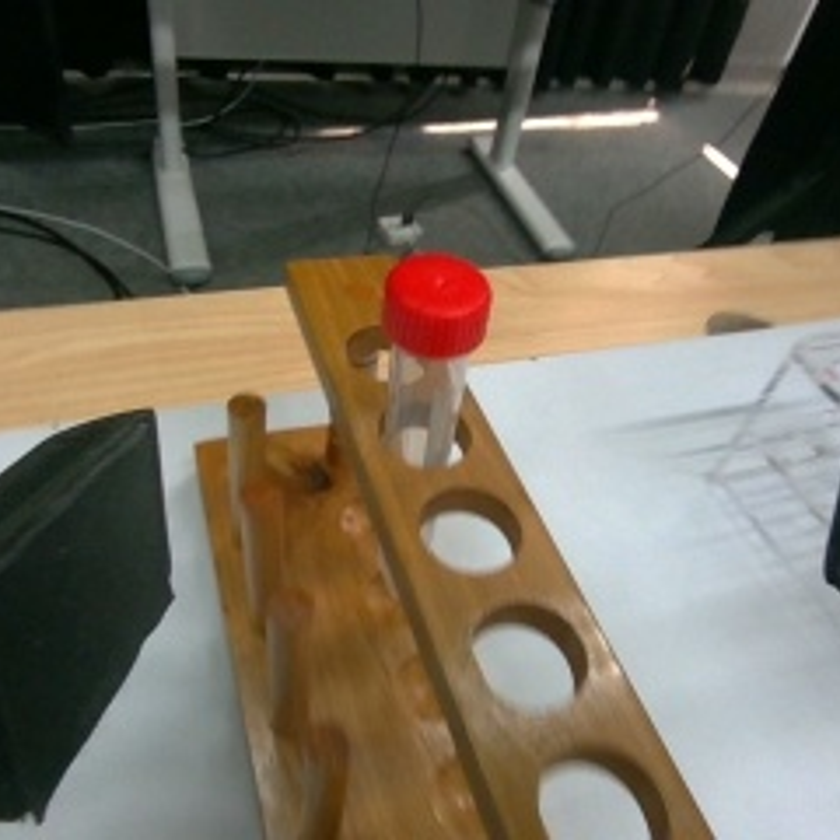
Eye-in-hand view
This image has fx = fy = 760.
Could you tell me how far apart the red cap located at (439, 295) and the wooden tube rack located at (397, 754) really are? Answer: 12.3 cm
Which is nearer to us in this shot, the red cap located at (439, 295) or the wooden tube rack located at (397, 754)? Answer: the red cap
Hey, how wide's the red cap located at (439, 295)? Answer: 1.9 cm
